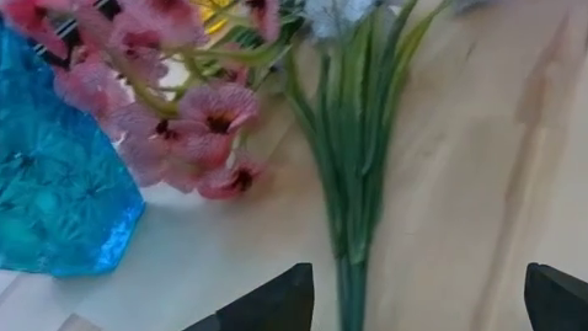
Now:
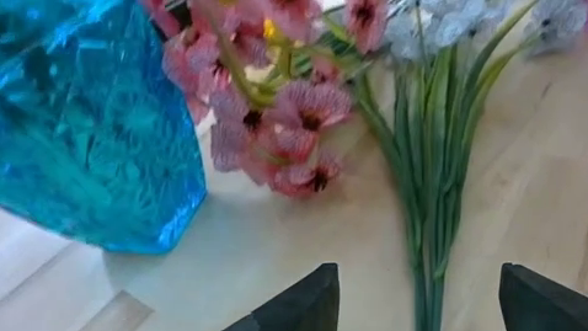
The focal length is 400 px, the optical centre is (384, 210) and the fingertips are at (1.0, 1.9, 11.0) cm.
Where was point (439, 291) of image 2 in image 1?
[360, 276]
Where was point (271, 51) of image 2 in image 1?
[169, 57]
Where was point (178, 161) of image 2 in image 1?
[101, 182]
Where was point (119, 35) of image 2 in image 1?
out of view
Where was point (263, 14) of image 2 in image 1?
[146, 22]
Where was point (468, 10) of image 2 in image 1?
out of view
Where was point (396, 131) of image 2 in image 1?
[318, 116]
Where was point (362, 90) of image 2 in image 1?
[287, 75]
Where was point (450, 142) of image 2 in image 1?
[368, 122]
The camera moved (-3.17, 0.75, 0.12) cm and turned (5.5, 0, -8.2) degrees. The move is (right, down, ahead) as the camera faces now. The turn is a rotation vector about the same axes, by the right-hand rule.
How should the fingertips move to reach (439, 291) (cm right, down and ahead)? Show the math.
Match in image 1: (360, 276)
Lens distortion: small
With the camera's turn undone = (360, 276) rotated by (-5.5, 0, 8.2) degrees = (347, 312)
Parallax in x = 347 - 439 = -92 px
Pixels from centre = 347 - 384 = -37 px
Depth = (focal length * move right - pixels from centre * move ahead) / parallax = (400 * (-3.17) - (-37) * 0.12) / (-92) = (-1268 - (-4.44)) / (-92) = -1263.56 / (-92) = 13.7 cm
Right of the camera = (x - centre x) * depth / focal length = (439 - 384) * 13.7 / 400 = 1.9 cm
Down from the camera = (y - centre y) * depth / focal length = (291 - 210) * 13.7 / 400 = 2.8 cm
Offset = (right, down, depth) - fingertips = (1.9, 2.8, 13.7) - (1.0, 1.9, 11.0) = (0.9, 0.9, 2.7) cm
Would the fingertips close on that exact spot? no
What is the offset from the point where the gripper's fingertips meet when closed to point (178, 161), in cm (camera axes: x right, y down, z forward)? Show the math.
Match in image 1: (101, 182)
Lens distortion: small
With the camera's turn undone = (101, 182) rotated by (-5.5, 0, 8.2) degrees = (107, 181)
Parallax in x = 107 - 178 = -71 px
Pixels from centre = 107 - 384 = -277 px
Depth = (focal length * move right - pixels from centre * move ahead) / parallax = (400 * (-3.17) - (-277) * 0.12) / (-71) = (-1268 - (-33.24)) / (-71) = -1234.76 / (-71) = 17.4 cm
Right of the camera = (x - centre x) * depth / focal length = (178 - 384) * 17.4 / 400 = -9.0 cm
Down from the camera = (y - centre y) * depth / focal length = (161 - 210) * 17.4 / 400 = -2.1 cm
Offset = (right, down, depth) - fingertips = (-9.0, -2.1, 17.4) - (1.0, 1.9, 11.0) = (-10.0, -4.0, 6.4) cm
Would the fingertips close on that exact spot? no
